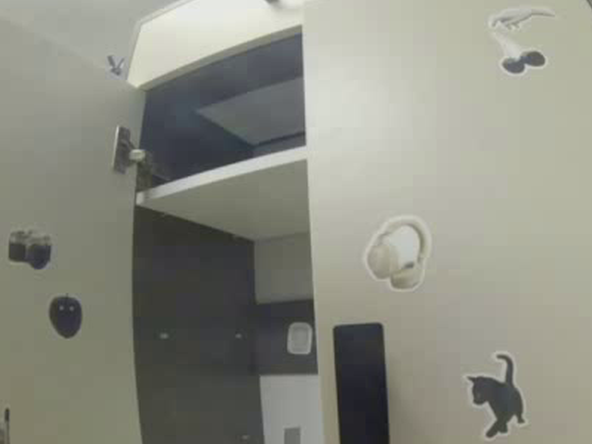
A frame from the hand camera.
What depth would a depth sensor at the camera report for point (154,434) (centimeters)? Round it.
44 centimetres or so.
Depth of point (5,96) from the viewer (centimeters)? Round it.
Depth: 35 centimetres.
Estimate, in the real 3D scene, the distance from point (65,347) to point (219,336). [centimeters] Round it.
Somewhere around 26 centimetres.
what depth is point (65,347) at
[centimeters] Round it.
Its depth is about 37 centimetres.
